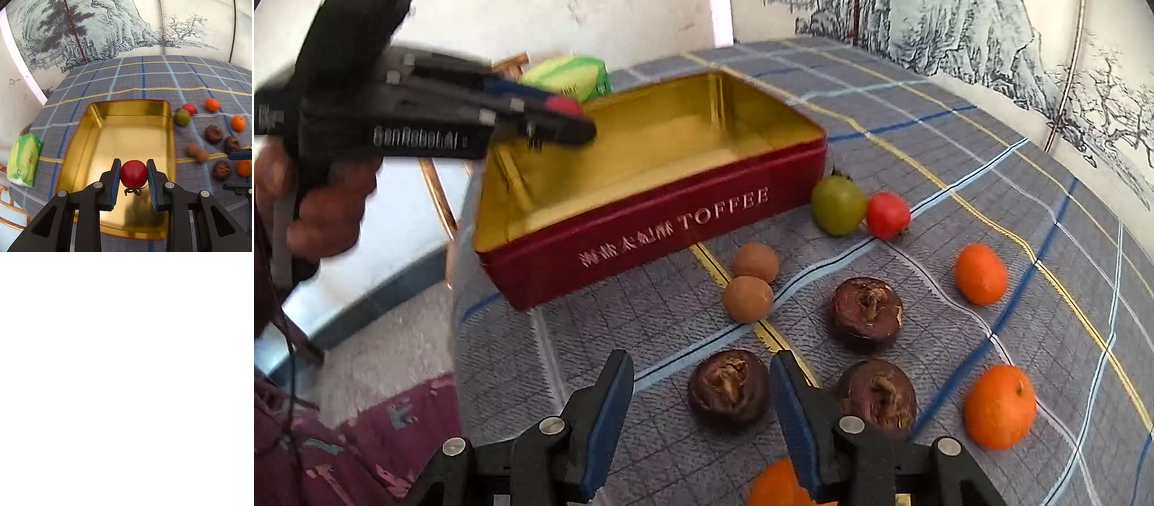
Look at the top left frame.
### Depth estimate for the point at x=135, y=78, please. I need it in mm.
389 mm

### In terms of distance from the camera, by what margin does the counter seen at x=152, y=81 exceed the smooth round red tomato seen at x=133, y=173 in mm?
260 mm

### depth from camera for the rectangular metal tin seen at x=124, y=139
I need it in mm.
243 mm

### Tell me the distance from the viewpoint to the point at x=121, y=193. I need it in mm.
177 mm

